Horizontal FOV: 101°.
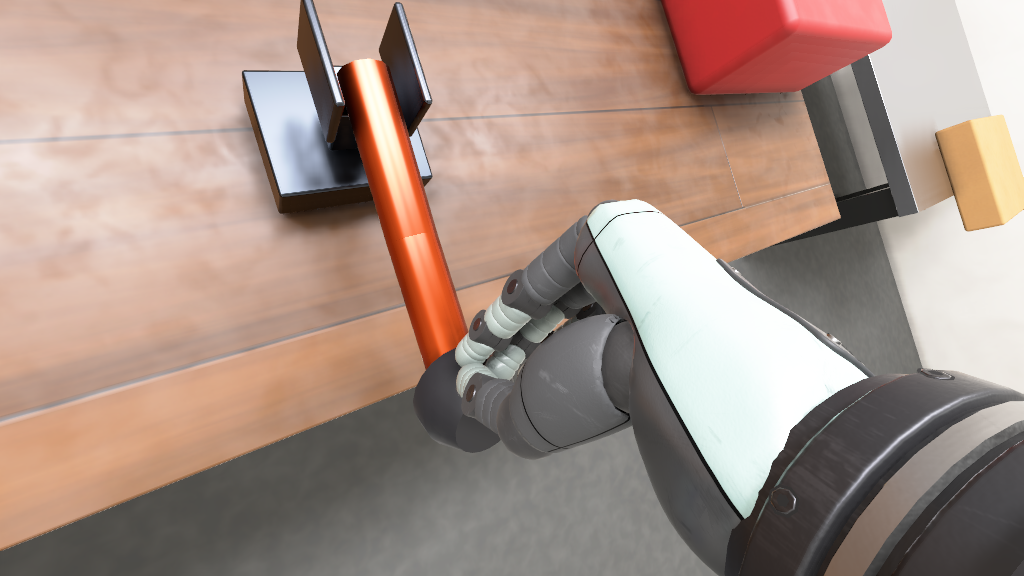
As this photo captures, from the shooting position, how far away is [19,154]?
22.4 centimetres

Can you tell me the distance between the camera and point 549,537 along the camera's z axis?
122.4 cm

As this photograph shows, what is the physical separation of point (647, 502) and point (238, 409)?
4.829 ft

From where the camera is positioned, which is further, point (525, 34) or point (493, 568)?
point (493, 568)

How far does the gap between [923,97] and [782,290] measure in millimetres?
883

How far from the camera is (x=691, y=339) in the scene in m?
0.081

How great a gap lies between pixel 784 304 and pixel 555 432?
2307mm

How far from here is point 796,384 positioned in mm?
69

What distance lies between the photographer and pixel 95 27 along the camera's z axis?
0.816 feet

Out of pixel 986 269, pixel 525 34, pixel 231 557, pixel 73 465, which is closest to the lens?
pixel 73 465

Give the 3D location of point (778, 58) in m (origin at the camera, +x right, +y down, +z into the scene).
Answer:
(0.306, -0.263, 0.486)

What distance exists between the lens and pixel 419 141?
0.301m

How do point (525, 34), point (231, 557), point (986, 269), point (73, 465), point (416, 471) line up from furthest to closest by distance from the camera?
1. point (986, 269)
2. point (416, 471)
3. point (231, 557)
4. point (525, 34)
5. point (73, 465)

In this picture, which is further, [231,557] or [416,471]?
[416,471]

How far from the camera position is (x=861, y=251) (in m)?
2.523

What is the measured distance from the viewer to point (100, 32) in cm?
25.0

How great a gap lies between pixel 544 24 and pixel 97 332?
436 mm

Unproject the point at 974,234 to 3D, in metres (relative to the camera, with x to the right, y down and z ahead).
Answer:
(2.576, -0.298, 2.358)

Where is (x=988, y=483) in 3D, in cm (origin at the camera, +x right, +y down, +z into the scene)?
(5.1, 2.1, 4.5)

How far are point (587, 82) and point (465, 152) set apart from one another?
0.178 m

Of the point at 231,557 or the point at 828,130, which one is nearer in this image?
the point at 231,557

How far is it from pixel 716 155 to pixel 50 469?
0.646 m

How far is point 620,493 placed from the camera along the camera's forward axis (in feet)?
4.503
